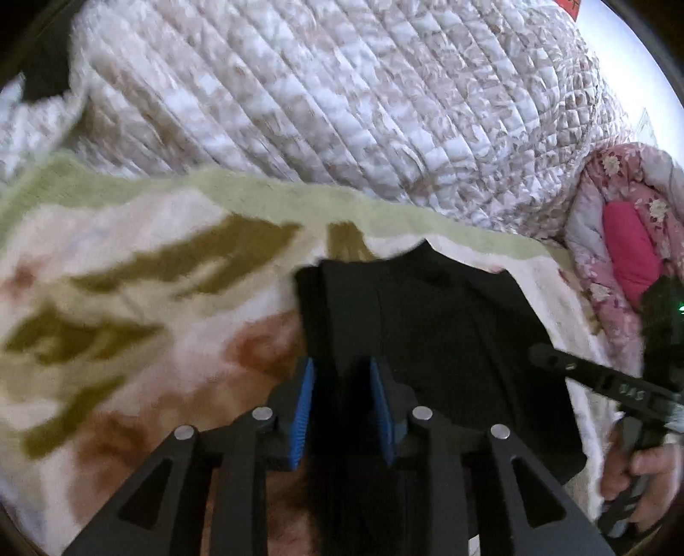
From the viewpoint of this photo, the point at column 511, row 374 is 15.1 cm away.
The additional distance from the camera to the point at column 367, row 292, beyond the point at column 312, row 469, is 4.6 cm.
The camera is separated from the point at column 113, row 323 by 11.6 cm.
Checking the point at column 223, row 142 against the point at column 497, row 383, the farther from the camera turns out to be the point at column 223, row 142.
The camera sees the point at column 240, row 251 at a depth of 19.4 cm.
